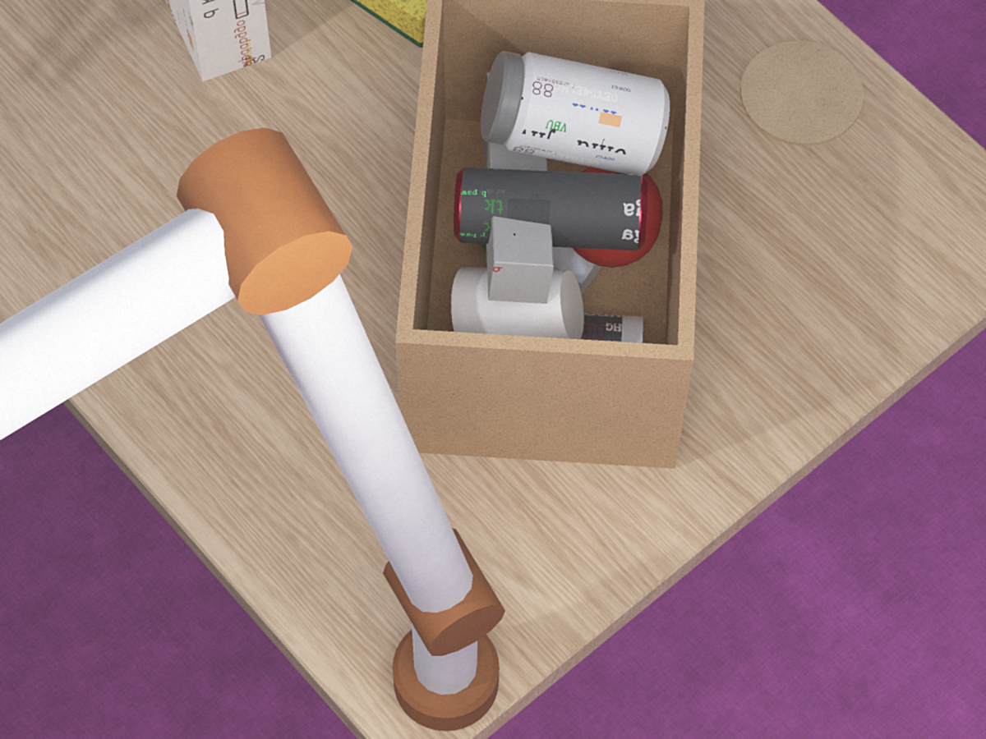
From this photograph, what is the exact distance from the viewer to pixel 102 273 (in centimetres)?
107.0

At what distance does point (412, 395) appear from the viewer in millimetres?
1725

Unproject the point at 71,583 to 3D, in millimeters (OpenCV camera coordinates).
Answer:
(-475, 241, 2780)

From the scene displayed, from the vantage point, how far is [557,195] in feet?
5.618

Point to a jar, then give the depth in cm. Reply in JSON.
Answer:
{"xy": [575, 112], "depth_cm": 171.6}

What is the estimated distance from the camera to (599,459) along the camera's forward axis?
179.7cm

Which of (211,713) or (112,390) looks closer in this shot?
(112,390)

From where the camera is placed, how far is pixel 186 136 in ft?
6.338

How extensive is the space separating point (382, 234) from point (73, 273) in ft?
0.775

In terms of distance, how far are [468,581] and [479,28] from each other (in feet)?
1.571

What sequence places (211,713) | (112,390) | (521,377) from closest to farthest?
(521,377)
(112,390)
(211,713)

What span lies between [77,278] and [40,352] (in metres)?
0.039

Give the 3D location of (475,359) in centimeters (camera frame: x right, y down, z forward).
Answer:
(-1.2, -0.7, 167.0)

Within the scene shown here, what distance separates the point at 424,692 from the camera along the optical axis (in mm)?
1685

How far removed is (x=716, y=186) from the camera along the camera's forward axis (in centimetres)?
191.4

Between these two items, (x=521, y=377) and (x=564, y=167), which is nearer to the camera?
(x=521, y=377)

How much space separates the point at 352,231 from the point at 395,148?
8.2 centimetres

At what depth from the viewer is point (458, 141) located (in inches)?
75.91
